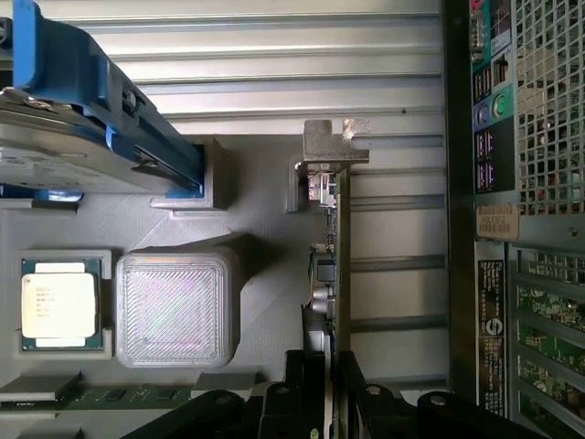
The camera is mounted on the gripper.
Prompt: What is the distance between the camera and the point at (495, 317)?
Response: 20.6 cm

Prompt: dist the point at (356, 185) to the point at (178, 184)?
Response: 11.0 cm

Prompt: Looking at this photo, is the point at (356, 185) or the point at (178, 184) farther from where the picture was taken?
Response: the point at (356, 185)

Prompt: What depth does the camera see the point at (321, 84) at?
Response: 22.4 cm

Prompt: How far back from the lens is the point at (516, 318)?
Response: 20.0 cm

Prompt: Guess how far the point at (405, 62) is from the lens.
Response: 22.4 cm

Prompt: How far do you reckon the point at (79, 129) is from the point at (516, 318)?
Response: 22.4 cm

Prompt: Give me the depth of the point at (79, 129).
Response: 8.8 cm

